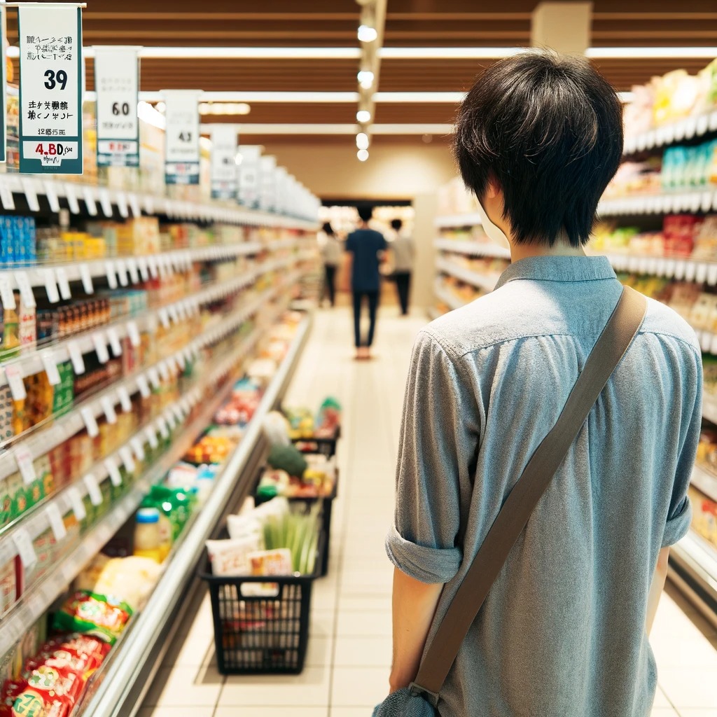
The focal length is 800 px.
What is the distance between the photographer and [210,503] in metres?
4.08

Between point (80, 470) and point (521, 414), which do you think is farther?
point (80, 470)

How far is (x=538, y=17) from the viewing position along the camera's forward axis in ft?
21.3

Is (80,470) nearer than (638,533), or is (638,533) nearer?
(638,533)

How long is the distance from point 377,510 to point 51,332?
266cm

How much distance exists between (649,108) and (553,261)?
12.5 feet

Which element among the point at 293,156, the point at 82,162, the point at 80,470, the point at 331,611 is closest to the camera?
the point at 82,162

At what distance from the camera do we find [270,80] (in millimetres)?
9453

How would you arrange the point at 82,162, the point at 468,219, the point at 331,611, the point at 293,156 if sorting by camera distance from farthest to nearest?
1. the point at 293,156
2. the point at 468,219
3. the point at 331,611
4. the point at 82,162

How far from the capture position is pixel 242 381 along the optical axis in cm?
674

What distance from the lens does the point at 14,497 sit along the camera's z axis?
2363 millimetres

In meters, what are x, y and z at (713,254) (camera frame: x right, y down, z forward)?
(1.63, -0.48, 3.68)

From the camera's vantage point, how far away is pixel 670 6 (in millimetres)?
6469

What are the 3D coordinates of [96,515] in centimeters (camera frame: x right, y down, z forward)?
(-102, 61, 312)

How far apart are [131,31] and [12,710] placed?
6.13m

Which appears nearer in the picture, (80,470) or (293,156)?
(80,470)

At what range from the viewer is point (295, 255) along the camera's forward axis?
46.1 ft

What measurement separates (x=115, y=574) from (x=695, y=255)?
299cm

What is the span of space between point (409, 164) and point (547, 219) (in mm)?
16791

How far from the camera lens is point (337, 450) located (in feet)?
20.6

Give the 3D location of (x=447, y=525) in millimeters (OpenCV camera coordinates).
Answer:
(145, 272, 1302)

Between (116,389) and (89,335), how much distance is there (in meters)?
0.39

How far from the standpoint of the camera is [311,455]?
464cm
